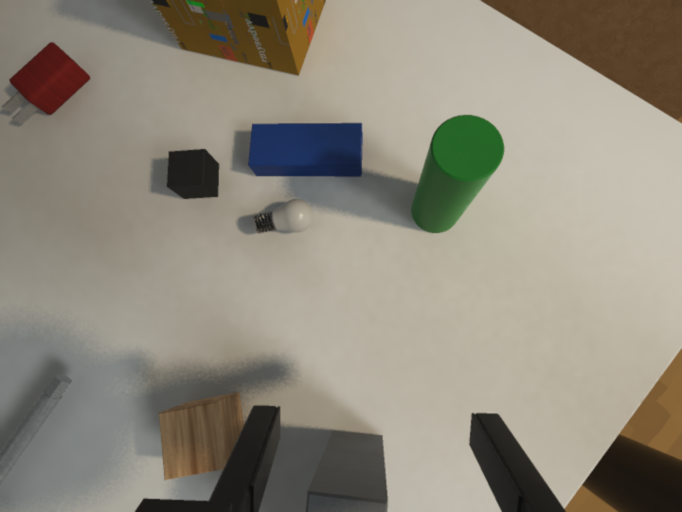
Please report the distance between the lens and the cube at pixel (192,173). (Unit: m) 0.225 m
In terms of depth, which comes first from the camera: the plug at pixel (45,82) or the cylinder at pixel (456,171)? the cylinder
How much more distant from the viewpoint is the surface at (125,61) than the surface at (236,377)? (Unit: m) 0.049 m
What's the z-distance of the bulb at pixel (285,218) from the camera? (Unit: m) 0.220 m
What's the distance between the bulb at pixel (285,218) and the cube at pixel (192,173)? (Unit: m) 0.062 m
